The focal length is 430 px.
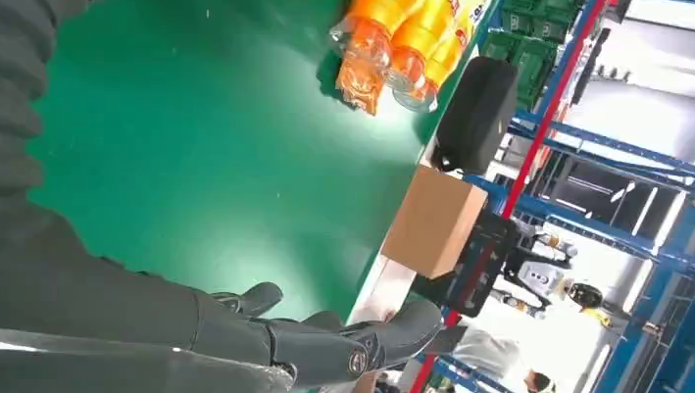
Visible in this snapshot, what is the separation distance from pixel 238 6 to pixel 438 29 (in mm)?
244

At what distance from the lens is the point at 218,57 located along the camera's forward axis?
0.311 metres

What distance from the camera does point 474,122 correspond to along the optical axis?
878 millimetres

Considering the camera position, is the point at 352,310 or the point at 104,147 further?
the point at 352,310

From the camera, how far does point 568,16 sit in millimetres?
2664

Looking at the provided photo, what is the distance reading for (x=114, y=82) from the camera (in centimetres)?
24.6

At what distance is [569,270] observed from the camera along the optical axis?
317.1cm

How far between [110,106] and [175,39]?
0.062 meters

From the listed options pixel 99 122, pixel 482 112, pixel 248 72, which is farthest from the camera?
pixel 482 112

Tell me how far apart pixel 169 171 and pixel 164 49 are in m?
0.088

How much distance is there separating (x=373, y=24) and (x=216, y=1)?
0.512 ft

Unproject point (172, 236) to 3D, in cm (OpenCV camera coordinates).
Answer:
(-14.3, 3.3, 33.9)

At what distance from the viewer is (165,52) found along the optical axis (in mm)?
270

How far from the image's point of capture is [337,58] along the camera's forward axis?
46.8 cm

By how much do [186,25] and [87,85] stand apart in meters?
0.078

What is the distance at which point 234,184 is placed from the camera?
0.388 meters

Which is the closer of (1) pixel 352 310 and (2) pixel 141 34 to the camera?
(2) pixel 141 34

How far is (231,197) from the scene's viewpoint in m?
0.391

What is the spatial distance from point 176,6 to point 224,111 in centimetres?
9.1

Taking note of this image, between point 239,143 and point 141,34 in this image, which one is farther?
point 239,143

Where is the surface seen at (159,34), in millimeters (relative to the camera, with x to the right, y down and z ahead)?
(-118, -101, 262)

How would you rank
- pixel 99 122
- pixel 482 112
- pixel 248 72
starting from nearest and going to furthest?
pixel 99 122
pixel 248 72
pixel 482 112

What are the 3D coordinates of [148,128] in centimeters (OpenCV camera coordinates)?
(-13.4, -4.5, 28.0)
